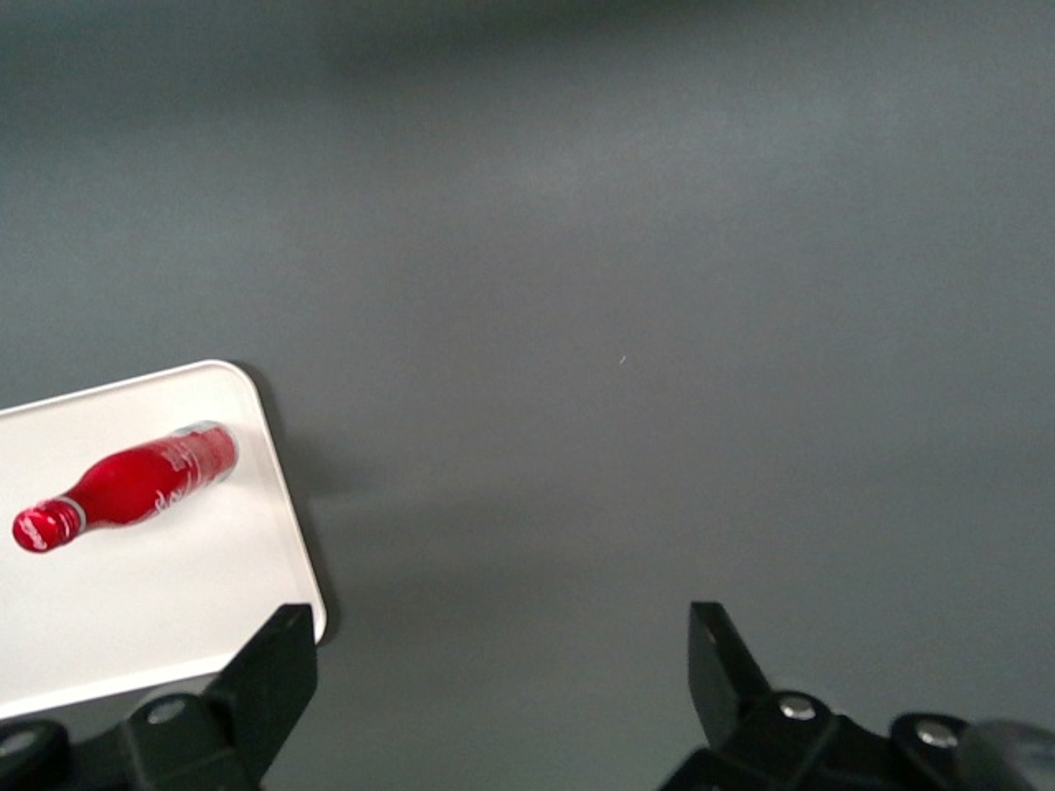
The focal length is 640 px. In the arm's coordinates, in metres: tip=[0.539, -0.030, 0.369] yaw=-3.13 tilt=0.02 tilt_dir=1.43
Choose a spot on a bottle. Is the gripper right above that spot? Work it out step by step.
Bottle: at (144, 478)
Where the gripper would land: (527, 394)
Gap right in the image ~ -0.258 m
Gap up in the image ~ -0.035 m
Image right, in the arm's axes = (cos(yaw), sin(yaw)) = (cos(-3.13), sin(-3.13)) = (-1.000, -0.012)
Image up, in the arm's axes = (-sin(yaw), cos(yaw)) = (0.012, -1.000)
Move = gap right * image right + gap up * image up = -0.258 * (-1.000, -0.012) + (-0.035) * (0.012, -1.000) = (0.258, 0.038) m
New position = tip + move = (0.539, -0.030) + (0.258, 0.038) = (0.797, 0.008) m
Distance to move = sqrt(0.258**2 + 0.038**2) = 0.261 m
Lined up (within 0.02 m)? 0.261 >= 0.02, so no
